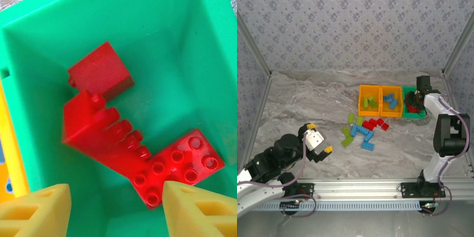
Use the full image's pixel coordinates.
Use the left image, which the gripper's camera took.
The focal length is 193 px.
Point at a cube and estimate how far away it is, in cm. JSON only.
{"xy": [101, 74], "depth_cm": 14.0}
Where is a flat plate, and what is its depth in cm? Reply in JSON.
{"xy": [182, 163], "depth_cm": 13.9}
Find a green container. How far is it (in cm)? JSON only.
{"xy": [202, 59], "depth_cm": 11.1}
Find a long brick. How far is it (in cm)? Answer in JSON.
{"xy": [98, 133], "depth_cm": 10.9}
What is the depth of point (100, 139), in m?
0.11
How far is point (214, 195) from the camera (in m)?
0.07
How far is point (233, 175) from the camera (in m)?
0.12
